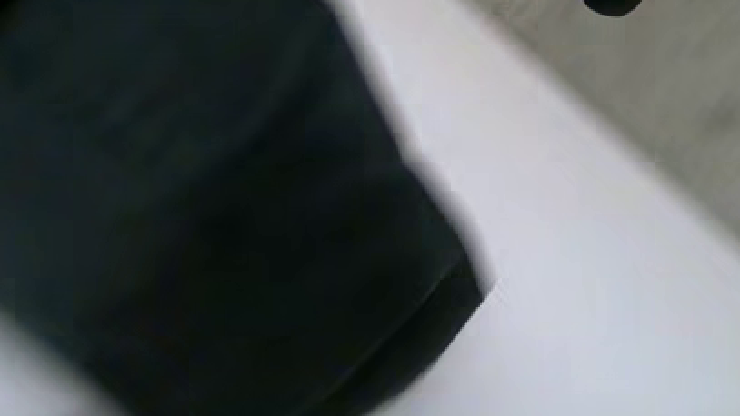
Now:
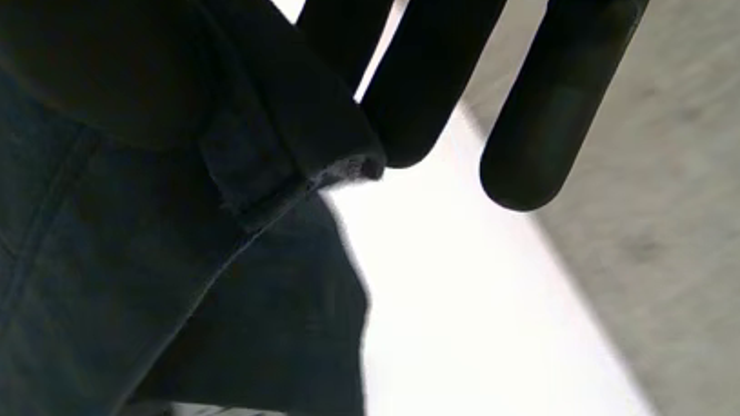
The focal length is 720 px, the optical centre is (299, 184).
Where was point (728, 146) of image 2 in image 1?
out of view
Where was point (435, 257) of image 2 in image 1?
[524, 182]
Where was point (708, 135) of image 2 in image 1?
out of view
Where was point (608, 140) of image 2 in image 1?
[657, 19]
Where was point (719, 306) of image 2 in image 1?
out of view
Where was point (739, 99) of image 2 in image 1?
out of view
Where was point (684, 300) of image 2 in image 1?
out of view
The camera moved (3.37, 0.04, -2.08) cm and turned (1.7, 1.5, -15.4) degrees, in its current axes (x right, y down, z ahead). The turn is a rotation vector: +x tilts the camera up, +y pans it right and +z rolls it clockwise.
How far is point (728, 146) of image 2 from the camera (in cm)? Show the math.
In image 1: out of view, so can't triangulate
Depth ≈ 53.1 cm
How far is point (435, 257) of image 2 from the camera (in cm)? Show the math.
In image 1: (524, 182)
Lens distortion: small
With the camera's turn undone = (524, 182) rotated by (-1.7, -1.5, 15.4) degrees = (494, 260)
Parallax in x = 494 - 435 = 59 px
Pixels from centre = 494 - 299 = 195 px
Depth = (focal length · move right - pixels from centre · move ahead) / parallax = (720 · 3.37 - 195 · (-2.08)) / 59 = (2426.4 - (-405.6)) / 59 = 2832 / 59 = 48.0 cm
